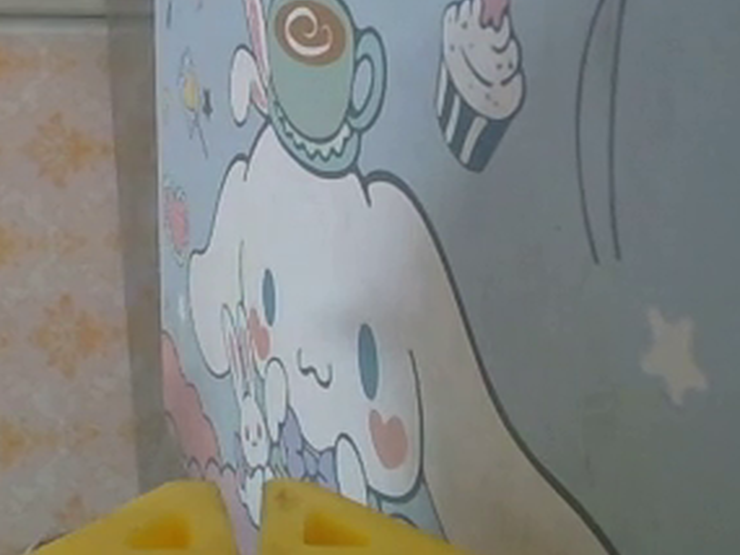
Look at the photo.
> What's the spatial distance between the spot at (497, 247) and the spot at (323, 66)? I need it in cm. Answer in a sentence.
The vector from the spot at (497, 247) to the spot at (323, 66) has a length of 4.0 centimeters.
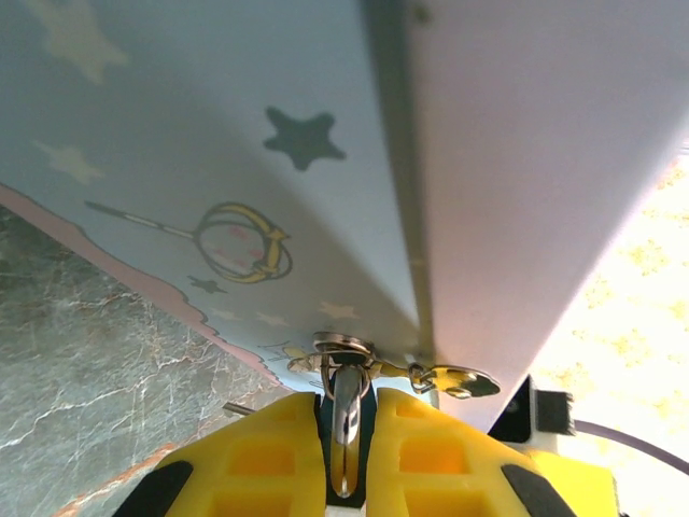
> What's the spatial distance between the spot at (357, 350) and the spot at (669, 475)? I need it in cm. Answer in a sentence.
The vector from the spot at (357, 350) to the spot at (669, 475) has a length of 71.0 centimeters.
